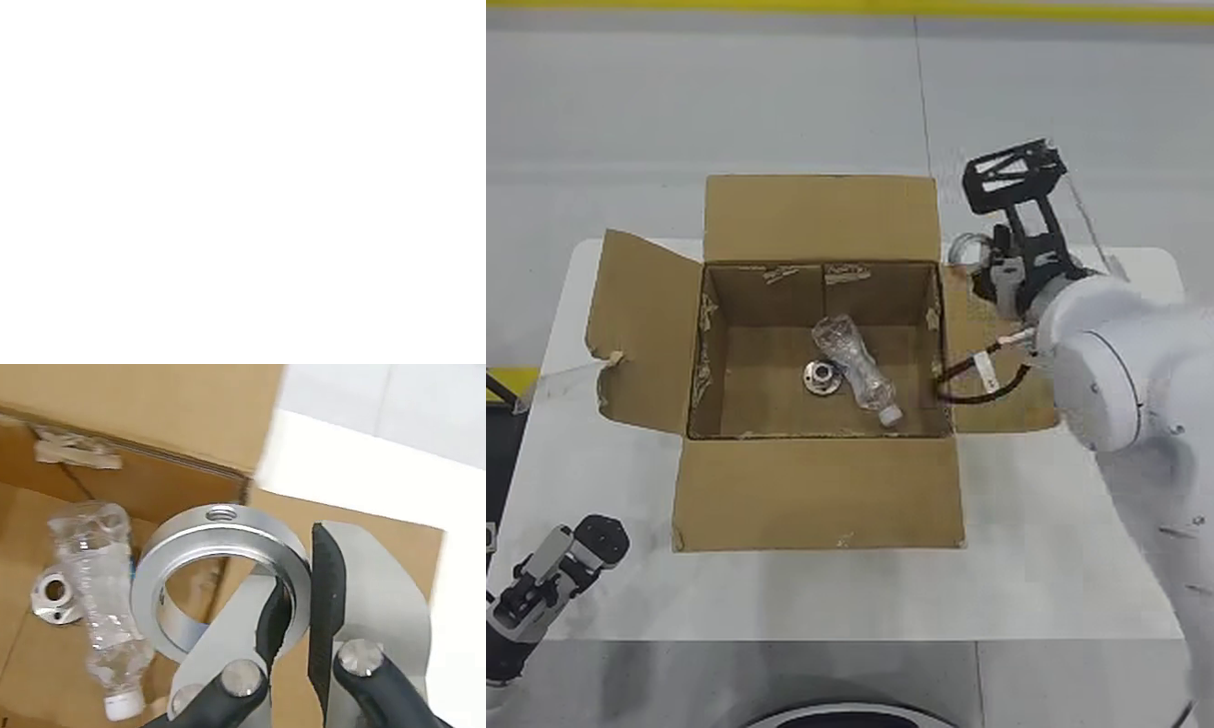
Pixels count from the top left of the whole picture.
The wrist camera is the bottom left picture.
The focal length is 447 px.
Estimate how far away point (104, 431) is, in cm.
28.2
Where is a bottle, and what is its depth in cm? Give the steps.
Position in the image: (100, 600)
Opposite edges: (85, 505), (128, 717)
Apparent size = sqrt((128 - 85)**2 + (717 - 505)**2) = 216 px
Actual size ~ 18.6 cm
Distance = focal length * actual size / apparent size = 447 * 18.6 / 216 = 38.5 cm
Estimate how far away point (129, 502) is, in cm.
39.8
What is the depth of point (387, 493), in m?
0.46
